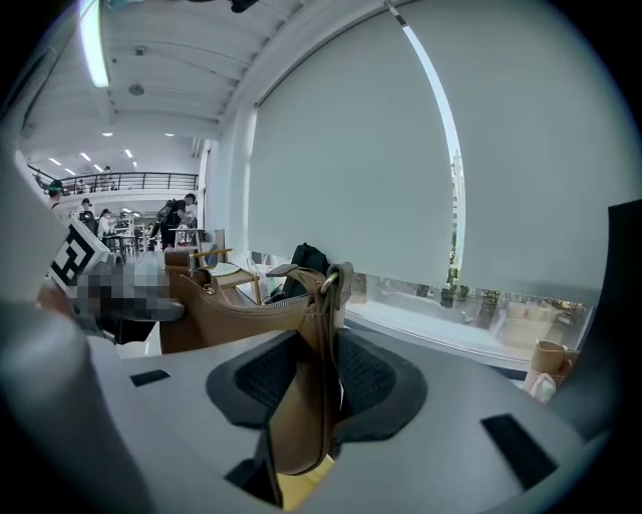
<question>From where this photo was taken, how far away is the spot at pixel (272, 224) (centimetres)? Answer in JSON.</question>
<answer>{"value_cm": 119.1}</answer>
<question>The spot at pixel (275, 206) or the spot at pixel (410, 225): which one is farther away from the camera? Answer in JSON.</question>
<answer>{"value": "spot at pixel (275, 206)"}</answer>
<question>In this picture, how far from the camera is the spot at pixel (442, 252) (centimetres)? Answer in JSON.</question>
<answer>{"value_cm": 46.9}</answer>
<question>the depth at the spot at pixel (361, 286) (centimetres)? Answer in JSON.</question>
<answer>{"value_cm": 116.9}</answer>
